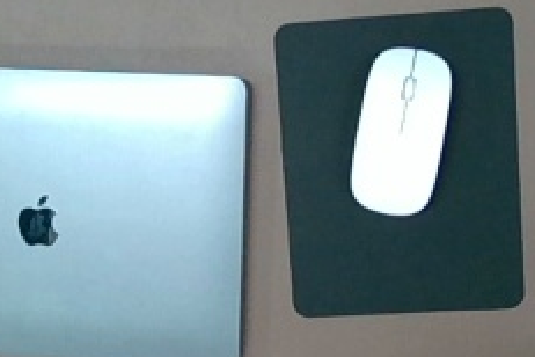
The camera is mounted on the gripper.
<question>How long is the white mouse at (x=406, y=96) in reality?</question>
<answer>11.3 centimeters</answer>
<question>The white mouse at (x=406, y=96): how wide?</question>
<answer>5.6 centimeters</answer>
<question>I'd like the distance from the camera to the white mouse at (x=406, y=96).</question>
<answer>60.1 centimeters</answer>
